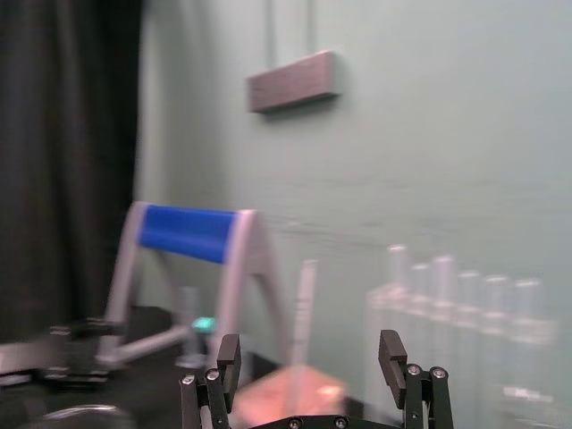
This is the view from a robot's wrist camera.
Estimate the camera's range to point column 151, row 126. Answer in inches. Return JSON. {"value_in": 53.4}
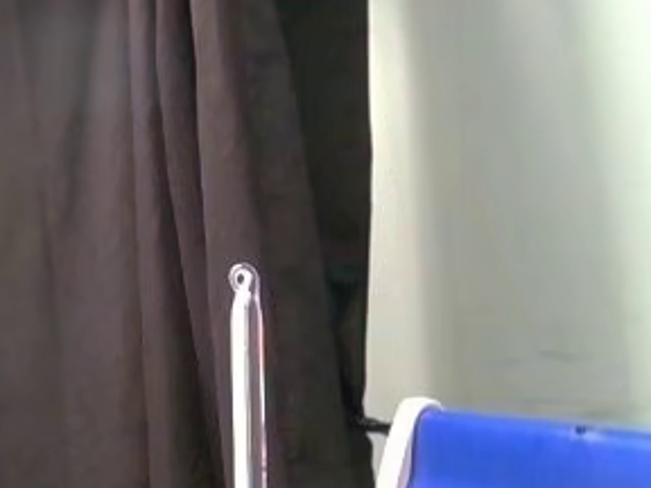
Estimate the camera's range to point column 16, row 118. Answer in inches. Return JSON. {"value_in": 44.8}
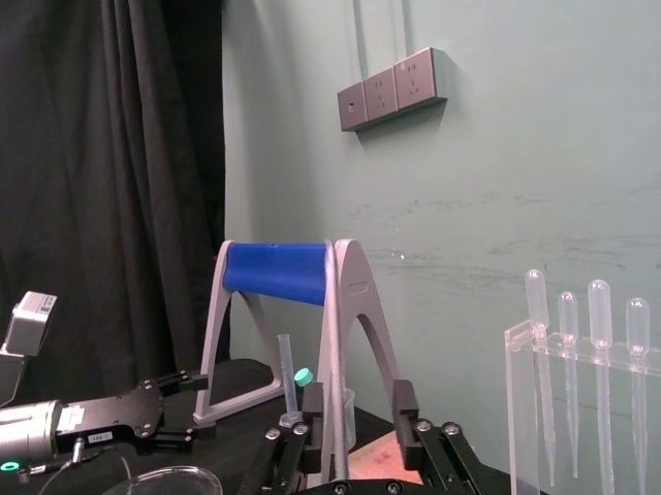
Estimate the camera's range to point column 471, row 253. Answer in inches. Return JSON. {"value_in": 29.1}
